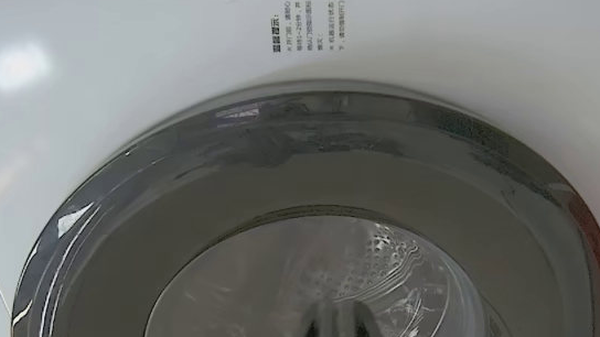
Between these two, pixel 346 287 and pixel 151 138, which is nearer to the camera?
pixel 151 138

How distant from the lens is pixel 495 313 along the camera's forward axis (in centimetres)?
38.1

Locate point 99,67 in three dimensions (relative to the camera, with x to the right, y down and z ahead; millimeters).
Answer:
(-117, -58, 330)

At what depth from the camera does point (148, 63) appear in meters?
0.330

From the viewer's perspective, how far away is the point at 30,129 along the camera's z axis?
0.344m

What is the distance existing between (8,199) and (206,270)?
139mm

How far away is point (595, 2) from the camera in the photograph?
12.31 inches

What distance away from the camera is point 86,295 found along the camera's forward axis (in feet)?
1.186

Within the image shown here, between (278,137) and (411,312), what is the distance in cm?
21.7

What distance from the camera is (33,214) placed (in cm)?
36.6

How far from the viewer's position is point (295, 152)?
1.015 feet

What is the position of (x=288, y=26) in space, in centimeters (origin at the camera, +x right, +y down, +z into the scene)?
(-0.6, -8.1, 32.3)

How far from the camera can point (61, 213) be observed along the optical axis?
12.94 inches

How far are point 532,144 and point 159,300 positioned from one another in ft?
0.915

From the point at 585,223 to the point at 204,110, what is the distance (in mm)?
243

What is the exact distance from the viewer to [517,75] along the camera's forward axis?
1.079ft

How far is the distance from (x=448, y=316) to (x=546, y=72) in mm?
203

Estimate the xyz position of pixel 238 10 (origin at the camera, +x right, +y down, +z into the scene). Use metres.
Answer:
(-0.034, -0.089, 0.321)

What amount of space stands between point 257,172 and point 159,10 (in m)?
0.107
